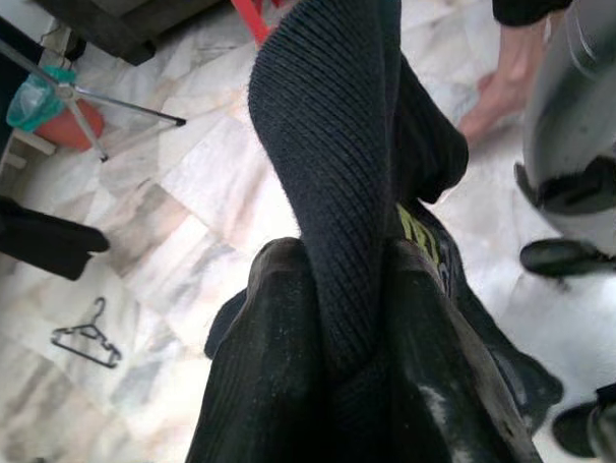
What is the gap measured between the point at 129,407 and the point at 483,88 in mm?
1204

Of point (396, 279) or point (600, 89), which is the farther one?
point (600, 89)

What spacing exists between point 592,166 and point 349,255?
399mm

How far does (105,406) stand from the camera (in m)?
1.125

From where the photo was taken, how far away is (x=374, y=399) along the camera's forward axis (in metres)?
0.062

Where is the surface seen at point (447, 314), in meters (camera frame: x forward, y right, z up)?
(0.062, 0.021, -0.013)

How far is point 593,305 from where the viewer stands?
68.6cm

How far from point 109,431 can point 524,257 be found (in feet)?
3.613

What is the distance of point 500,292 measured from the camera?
2.474 ft

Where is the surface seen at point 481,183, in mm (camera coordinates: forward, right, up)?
(845, 360, 100)

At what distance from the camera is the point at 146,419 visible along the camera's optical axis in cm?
103.7

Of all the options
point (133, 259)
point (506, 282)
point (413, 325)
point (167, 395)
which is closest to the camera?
point (413, 325)

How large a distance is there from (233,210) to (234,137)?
25.6 cm

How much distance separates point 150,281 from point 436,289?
4.110ft

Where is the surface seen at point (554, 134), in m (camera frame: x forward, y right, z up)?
(0.327, 0.199, 0.078)

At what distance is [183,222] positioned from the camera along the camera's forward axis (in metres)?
1.235

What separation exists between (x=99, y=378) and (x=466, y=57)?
4.357 feet

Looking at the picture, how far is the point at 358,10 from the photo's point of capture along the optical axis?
0.064 metres

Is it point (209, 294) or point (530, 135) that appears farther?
point (209, 294)

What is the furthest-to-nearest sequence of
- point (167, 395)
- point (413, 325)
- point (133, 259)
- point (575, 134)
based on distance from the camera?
point (133, 259), point (167, 395), point (575, 134), point (413, 325)

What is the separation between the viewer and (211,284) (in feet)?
3.575

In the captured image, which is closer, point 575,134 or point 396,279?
point 396,279

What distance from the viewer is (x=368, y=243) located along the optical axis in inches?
2.51
